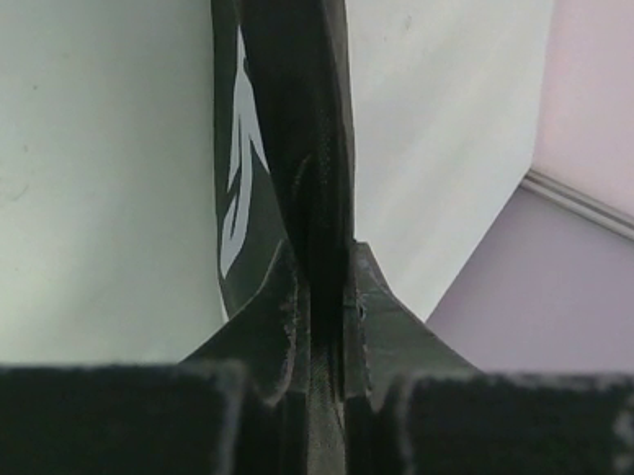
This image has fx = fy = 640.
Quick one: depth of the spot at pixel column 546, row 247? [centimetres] 101.2
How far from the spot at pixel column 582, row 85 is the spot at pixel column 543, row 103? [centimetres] 7.8
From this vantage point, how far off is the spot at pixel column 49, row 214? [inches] 11.4
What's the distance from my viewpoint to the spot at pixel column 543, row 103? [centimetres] 87.7
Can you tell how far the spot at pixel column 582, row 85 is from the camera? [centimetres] 80.4
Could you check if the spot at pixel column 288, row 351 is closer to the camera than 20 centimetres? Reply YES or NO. YES
